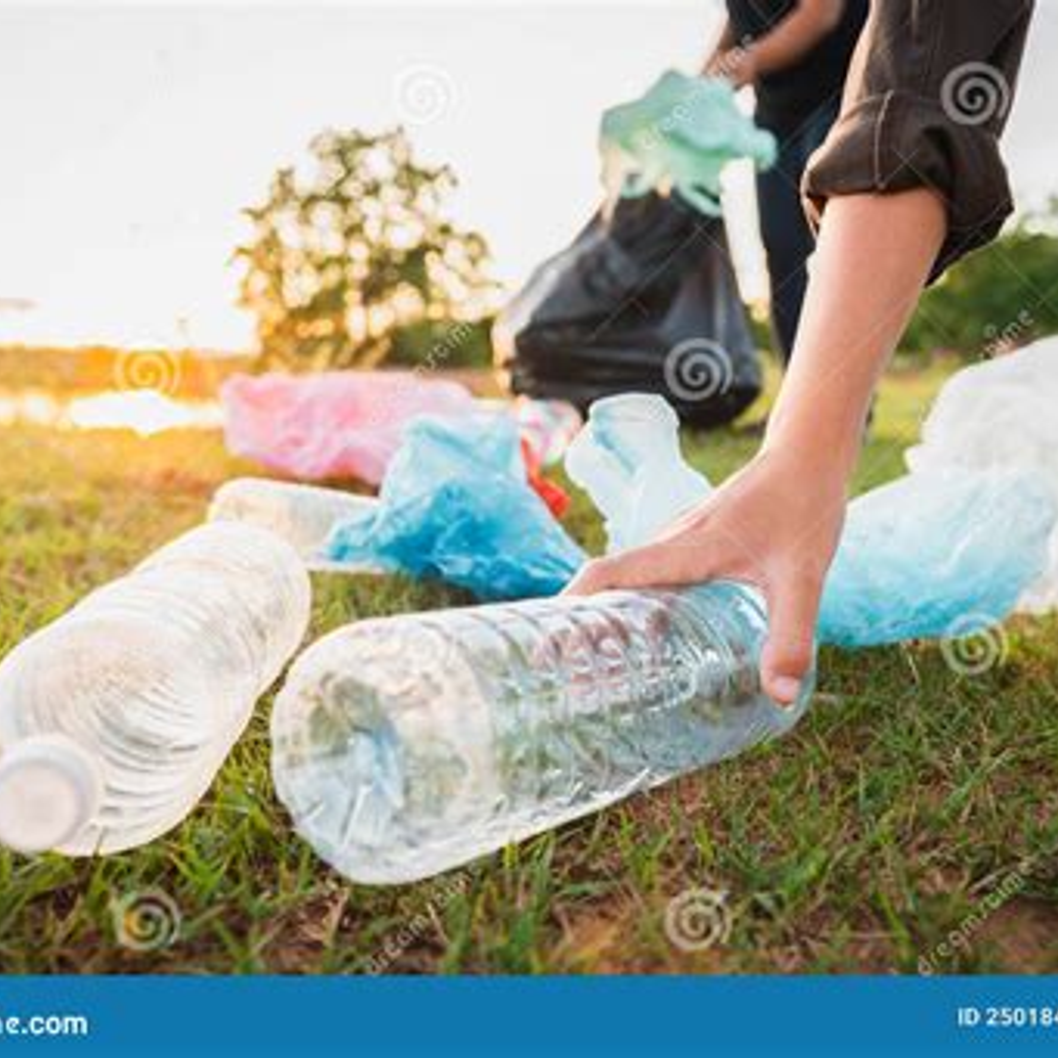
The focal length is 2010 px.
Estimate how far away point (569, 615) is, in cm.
112.8
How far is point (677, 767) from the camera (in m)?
1.166
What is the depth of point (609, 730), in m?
1.148
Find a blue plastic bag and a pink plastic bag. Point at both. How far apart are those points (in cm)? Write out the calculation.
Blue plastic bag: at (463, 513), depth ≈ 147.6 cm
Pink plastic bag: at (330, 420), depth ≈ 201.3 cm
Gap in the image plane ≈ 18.7 cm
Depth gap = 201.3 − 147.6 = 53.7 cm
Total distance = √(gap in the image plane² + depth gap²) = √(18.7² + 53.7²) = 56.9 cm
